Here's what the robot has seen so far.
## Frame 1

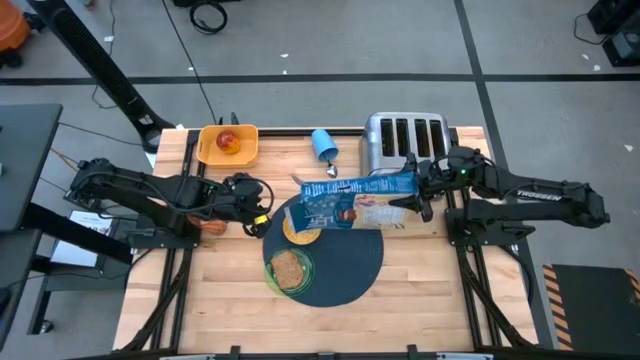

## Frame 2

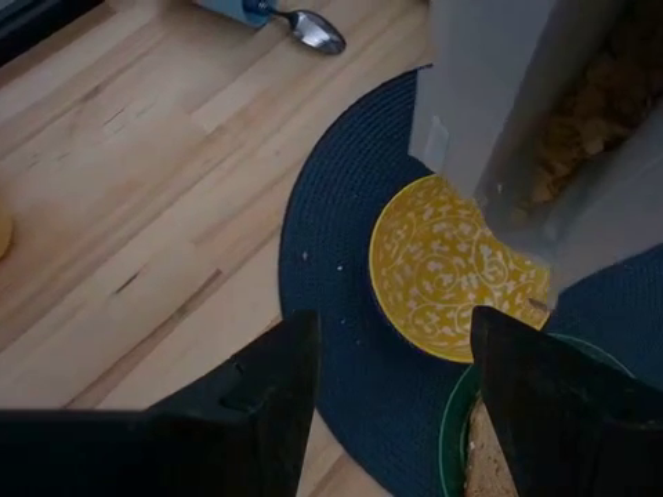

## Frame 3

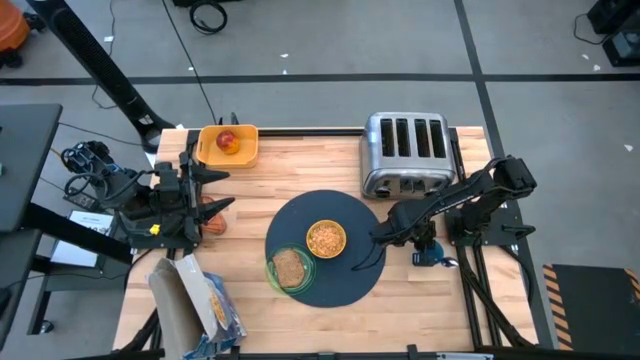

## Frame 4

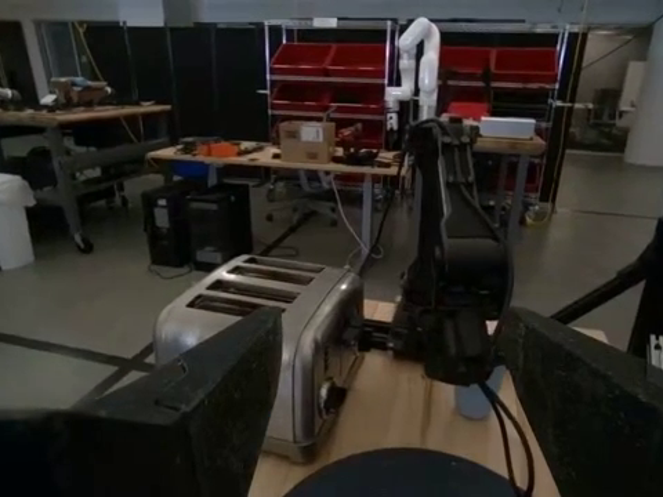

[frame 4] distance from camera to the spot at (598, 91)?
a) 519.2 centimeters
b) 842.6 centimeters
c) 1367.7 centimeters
a
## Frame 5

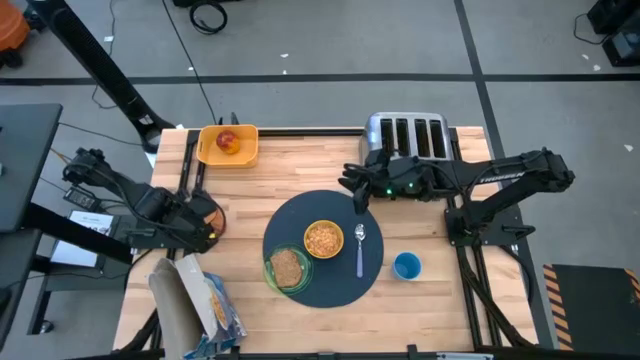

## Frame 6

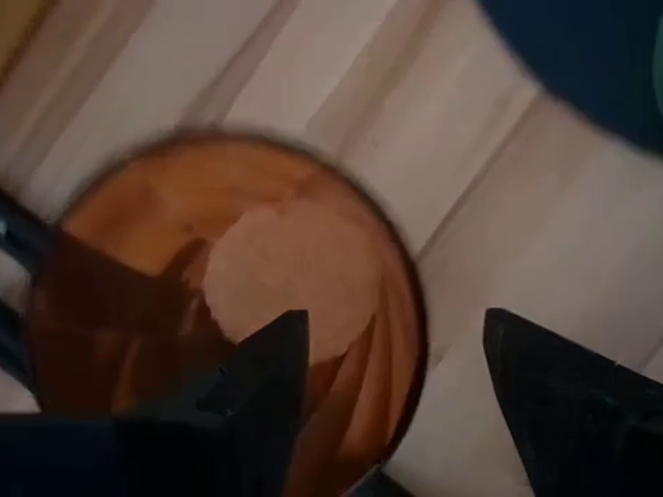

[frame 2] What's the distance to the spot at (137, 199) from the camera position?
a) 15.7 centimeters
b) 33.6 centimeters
b
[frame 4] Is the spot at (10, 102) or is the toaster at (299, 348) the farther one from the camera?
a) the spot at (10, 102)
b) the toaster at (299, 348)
a
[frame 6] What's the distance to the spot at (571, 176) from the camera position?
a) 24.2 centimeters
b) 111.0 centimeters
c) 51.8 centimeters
a
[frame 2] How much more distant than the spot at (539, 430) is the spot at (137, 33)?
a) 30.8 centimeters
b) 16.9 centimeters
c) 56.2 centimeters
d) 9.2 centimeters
a
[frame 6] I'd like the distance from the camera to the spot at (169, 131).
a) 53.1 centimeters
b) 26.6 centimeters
b
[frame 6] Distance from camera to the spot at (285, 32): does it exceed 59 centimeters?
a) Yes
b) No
b
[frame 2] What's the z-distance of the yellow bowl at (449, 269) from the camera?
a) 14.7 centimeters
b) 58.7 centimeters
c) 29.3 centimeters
c
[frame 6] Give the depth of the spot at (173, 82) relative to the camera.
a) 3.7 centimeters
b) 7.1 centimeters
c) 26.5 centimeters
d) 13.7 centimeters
c
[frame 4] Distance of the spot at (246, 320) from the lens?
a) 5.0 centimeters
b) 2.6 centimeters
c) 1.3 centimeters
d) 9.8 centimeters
d
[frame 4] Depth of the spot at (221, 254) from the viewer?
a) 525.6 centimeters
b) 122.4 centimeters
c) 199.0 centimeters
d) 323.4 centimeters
d
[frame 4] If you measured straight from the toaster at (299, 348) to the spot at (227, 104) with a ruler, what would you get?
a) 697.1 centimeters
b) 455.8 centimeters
b
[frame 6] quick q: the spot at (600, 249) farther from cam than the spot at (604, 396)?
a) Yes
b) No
a
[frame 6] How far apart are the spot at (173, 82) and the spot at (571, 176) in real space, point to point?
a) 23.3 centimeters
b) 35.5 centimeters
a
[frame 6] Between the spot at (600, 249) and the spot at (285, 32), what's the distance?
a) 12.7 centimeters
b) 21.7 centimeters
b
